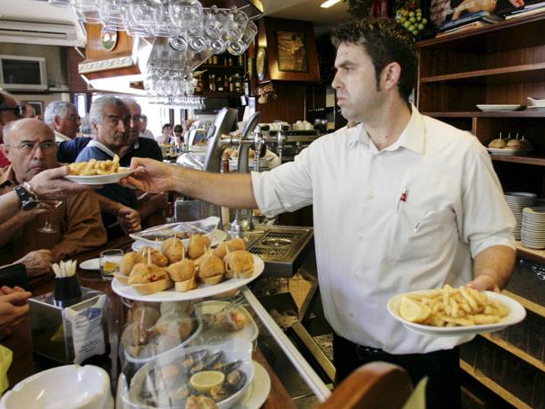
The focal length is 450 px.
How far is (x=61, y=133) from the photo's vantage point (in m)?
4.89

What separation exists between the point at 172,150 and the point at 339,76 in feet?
20.7

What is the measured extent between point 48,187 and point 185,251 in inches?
34.6

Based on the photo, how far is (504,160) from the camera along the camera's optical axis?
106 inches

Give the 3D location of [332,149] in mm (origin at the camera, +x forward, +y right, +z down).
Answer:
(1679, 223, -203)

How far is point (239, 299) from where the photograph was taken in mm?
1180

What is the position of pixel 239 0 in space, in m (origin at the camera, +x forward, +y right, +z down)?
(2.98, -0.22, -1.34)

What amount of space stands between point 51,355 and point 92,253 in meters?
1.09

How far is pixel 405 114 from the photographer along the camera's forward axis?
1584 millimetres

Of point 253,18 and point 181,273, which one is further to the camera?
point 253,18

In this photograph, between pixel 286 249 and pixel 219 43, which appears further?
pixel 219 43

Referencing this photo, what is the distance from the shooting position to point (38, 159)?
7.09 feet

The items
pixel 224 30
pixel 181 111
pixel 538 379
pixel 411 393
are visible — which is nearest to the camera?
pixel 411 393

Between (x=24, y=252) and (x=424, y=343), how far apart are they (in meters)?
1.84

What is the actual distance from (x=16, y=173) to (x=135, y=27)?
3.90 ft

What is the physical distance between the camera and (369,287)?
151 cm

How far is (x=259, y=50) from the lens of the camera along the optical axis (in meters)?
7.29

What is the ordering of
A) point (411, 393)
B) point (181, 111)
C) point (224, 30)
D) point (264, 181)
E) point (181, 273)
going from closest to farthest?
1. point (411, 393)
2. point (181, 273)
3. point (264, 181)
4. point (224, 30)
5. point (181, 111)

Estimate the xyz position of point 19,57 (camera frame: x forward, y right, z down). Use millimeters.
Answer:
(9174, -5110, -2953)

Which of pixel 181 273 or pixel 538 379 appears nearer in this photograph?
pixel 181 273

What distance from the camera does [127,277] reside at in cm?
103

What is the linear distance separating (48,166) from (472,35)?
8.33 ft

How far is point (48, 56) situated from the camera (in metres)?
9.73
